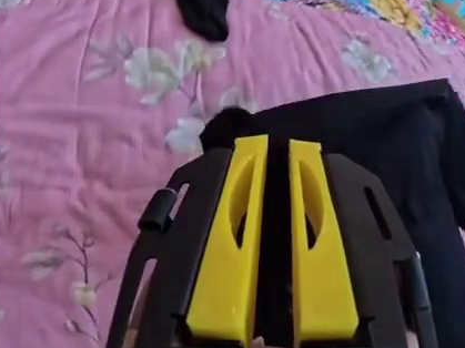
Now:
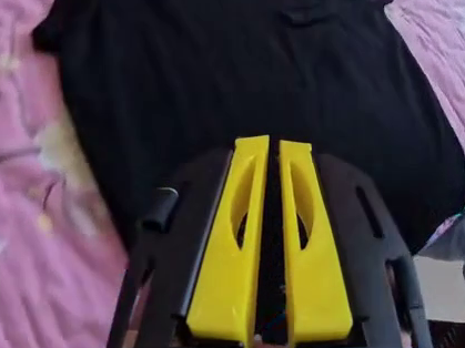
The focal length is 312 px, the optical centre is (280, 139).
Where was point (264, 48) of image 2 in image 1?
hidden
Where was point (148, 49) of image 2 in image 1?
hidden
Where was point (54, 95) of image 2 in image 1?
hidden
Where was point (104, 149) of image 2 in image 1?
out of view
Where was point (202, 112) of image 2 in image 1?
out of view
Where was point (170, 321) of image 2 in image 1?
on the gripper
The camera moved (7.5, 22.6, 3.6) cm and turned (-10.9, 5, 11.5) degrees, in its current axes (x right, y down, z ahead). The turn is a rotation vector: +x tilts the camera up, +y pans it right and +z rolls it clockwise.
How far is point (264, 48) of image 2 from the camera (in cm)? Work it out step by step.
Match in image 1: hidden, so can't triangulate
Depth ≈ 36.7 cm
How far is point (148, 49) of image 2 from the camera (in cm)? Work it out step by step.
Match in image 1: hidden, so can't triangulate
Depth ≈ 30.5 cm
